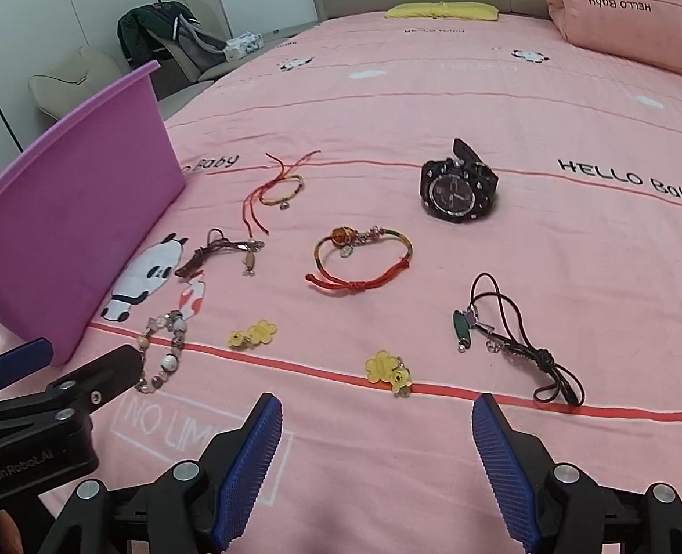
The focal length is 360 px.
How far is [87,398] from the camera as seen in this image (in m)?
0.102

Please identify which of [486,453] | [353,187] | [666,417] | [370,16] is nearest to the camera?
[486,453]

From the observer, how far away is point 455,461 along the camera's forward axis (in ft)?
0.507

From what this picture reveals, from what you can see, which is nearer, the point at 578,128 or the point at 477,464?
the point at 477,464

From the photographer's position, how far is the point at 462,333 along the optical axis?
203 millimetres

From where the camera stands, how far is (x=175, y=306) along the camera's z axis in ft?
0.944

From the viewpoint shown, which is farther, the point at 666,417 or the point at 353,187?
the point at 353,187

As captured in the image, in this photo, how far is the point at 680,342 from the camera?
156 millimetres

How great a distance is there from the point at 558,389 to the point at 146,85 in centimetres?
49.1

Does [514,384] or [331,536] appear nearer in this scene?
[331,536]

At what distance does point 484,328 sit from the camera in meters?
0.202

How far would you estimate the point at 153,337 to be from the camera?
269 millimetres

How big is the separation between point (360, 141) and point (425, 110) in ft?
0.408

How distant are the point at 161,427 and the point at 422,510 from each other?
0.179m

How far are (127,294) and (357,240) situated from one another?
9.47 inches

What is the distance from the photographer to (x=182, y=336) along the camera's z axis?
26.1 cm

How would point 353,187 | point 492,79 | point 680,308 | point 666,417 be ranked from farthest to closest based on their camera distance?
1. point 492,79
2. point 353,187
3. point 680,308
4. point 666,417

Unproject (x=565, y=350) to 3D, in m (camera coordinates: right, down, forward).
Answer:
(0.133, 0.041, 0.178)

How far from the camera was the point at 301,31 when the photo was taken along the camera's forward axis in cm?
146.1

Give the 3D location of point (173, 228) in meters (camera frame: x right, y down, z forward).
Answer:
(-0.193, -0.059, 0.377)

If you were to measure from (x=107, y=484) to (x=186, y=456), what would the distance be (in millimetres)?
84

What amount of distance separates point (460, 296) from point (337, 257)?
0.325 ft

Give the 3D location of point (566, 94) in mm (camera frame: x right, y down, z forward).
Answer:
(362, -323, 455)
